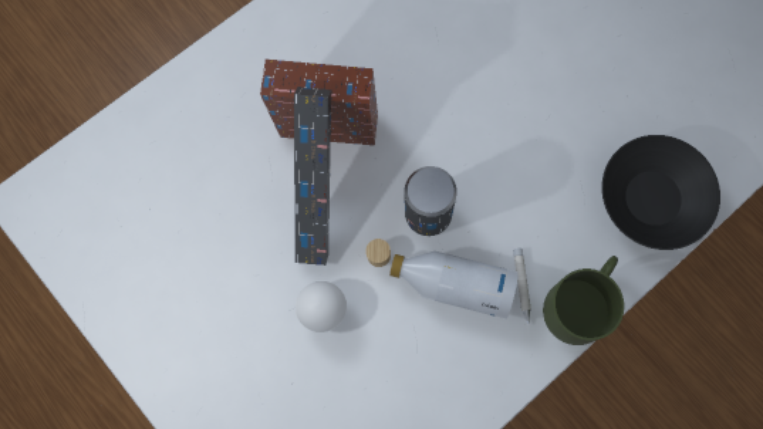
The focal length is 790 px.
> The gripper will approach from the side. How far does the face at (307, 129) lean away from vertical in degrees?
46 degrees
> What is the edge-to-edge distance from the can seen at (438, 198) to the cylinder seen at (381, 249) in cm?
4.1 cm
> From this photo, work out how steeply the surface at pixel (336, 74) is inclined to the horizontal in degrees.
0 degrees
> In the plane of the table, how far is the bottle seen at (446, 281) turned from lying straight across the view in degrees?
15 degrees
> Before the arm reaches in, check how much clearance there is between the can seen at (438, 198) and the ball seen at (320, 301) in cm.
12.8 cm
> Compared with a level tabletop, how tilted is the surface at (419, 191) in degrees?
0 degrees
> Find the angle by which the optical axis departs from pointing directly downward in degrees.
14 degrees
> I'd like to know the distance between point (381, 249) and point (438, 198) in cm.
12.5 cm
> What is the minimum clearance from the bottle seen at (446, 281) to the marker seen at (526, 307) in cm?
0.6 cm
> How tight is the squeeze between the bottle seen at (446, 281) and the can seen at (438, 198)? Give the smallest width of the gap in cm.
2.7 cm
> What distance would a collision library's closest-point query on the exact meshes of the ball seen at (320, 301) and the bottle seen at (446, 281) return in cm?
6.5 cm
